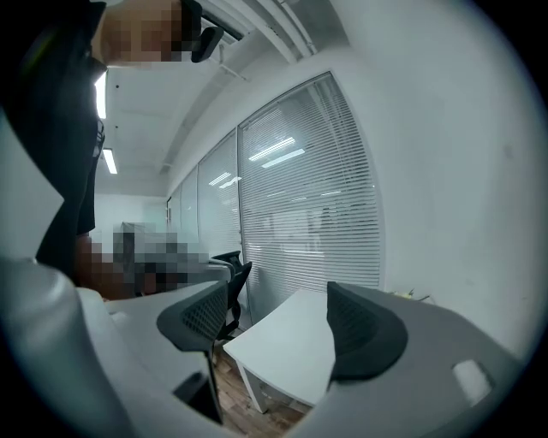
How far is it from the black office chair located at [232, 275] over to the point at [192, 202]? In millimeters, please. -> 2605 mm
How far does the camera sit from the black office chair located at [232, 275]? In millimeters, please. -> 157 mm
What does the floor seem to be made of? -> Wood or wood-look planks
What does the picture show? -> A fisheye view from a gripper shows an office-like room with a white table, a black chair, a wall of windows with blinds, and a person in dark clothes standing on the left.
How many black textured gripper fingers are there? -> There are two black textured gripper fingers.
